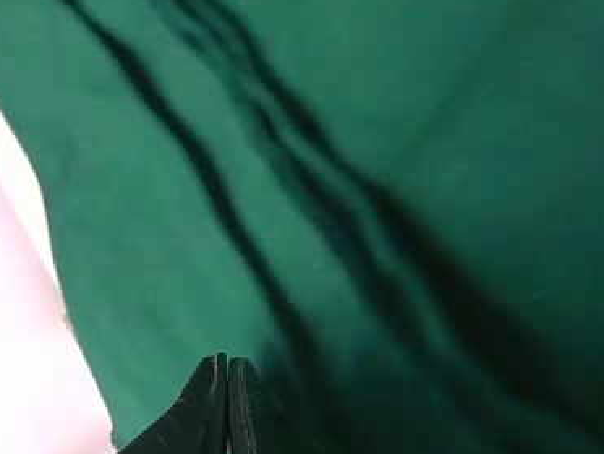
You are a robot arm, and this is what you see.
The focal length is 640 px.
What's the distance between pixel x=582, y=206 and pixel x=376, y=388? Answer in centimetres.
~5 cm

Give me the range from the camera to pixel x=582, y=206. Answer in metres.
~0.08 m

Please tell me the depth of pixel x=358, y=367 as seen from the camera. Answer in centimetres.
~12 cm

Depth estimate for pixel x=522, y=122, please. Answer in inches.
~3 in

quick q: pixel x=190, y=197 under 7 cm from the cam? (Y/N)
N

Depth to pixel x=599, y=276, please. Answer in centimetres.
~9 cm

